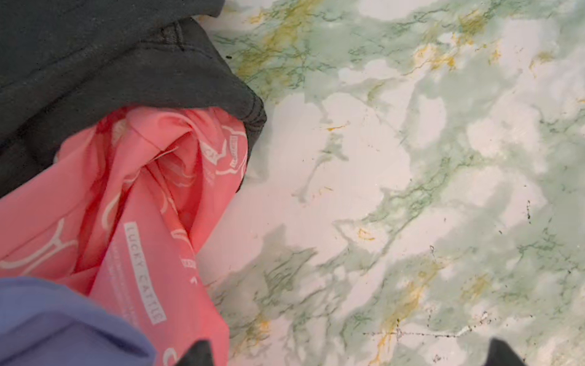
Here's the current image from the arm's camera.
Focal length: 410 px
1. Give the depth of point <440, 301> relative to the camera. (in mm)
Around 278 millimetres.
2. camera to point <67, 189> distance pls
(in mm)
Around 169 millimetres.
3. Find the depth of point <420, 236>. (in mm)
Around 282 millimetres.
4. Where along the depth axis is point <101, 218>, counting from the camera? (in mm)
Around 173 millimetres.
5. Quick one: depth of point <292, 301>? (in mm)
Around 283 millimetres.
